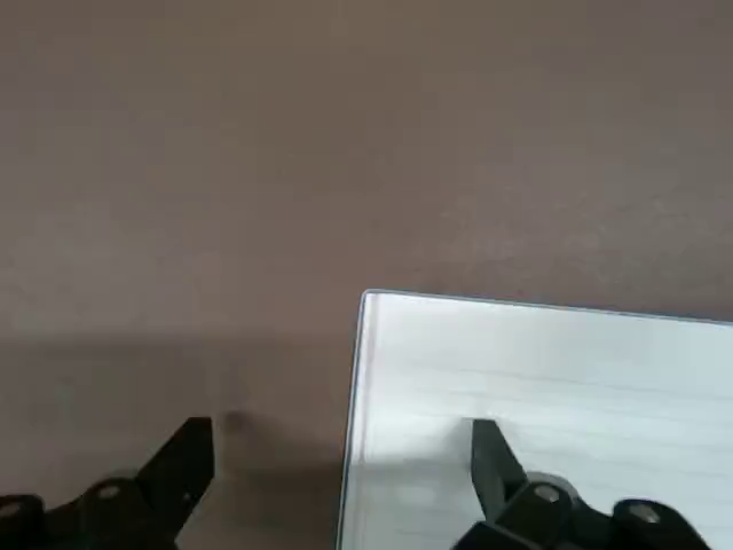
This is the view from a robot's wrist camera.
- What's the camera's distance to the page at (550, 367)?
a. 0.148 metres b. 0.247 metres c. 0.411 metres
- a. 0.148 metres
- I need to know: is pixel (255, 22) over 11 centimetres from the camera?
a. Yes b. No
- a. Yes
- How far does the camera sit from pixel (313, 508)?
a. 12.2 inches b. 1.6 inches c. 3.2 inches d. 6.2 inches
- d. 6.2 inches
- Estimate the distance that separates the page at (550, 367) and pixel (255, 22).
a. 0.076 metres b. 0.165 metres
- b. 0.165 metres
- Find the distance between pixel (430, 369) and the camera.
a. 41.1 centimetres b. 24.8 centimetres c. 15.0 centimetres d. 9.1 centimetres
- c. 15.0 centimetres
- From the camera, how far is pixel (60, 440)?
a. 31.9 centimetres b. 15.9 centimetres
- b. 15.9 centimetres
